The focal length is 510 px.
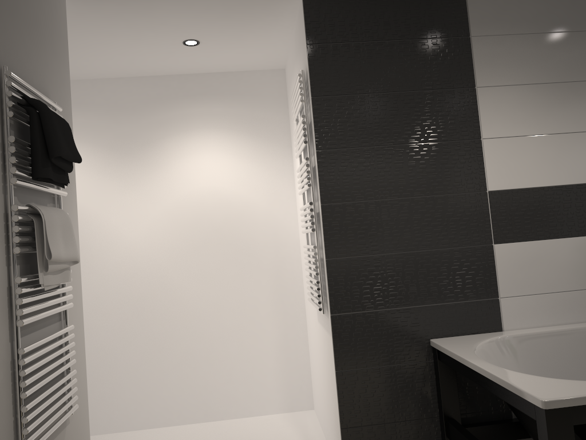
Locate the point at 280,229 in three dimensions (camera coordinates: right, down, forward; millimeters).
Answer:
(-91, 194, 3760)

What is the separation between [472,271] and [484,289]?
0.36 feet

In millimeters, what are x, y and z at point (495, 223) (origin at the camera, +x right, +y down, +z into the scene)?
(1067, 104, 2668)

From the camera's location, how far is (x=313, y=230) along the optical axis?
2.64 meters

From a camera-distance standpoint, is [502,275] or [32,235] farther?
[502,275]

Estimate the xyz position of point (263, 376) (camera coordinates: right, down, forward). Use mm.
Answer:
(-213, 1249, 3670)

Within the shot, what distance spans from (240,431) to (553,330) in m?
2.06

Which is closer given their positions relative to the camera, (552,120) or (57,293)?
(57,293)

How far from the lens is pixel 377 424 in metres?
2.54

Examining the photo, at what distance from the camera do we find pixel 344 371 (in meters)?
2.54

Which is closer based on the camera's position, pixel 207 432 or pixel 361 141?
pixel 361 141

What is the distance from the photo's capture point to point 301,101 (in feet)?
8.80

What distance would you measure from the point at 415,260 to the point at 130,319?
2.12 meters

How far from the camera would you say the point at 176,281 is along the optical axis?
367 cm

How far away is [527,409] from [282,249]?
2240mm

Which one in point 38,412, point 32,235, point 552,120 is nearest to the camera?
point 38,412

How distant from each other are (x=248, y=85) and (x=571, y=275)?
2483 mm

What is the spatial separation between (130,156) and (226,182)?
2.35ft

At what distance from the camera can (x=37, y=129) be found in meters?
1.79

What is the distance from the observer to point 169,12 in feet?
9.09

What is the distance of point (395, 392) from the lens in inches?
101

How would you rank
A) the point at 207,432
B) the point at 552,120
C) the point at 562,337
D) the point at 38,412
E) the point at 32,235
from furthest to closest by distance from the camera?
the point at 207,432 > the point at 552,120 > the point at 562,337 > the point at 32,235 > the point at 38,412

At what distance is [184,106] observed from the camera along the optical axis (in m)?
3.77
